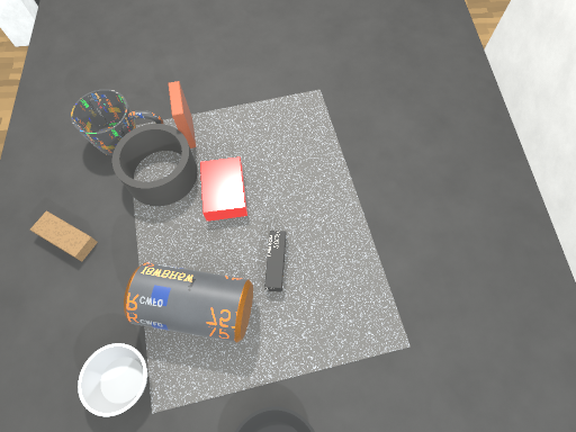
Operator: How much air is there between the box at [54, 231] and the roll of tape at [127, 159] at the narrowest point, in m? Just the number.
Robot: 0.07
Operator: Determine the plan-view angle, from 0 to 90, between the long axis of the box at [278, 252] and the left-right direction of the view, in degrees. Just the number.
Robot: 86
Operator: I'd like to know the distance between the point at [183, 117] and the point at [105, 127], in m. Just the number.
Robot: 0.14
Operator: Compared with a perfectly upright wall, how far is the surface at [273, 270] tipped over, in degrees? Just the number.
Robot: 90
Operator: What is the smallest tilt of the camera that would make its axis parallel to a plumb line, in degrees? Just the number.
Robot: 25
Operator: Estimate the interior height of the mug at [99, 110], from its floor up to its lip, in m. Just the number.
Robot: 0.05
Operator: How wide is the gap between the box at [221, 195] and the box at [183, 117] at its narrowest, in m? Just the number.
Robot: 0.04
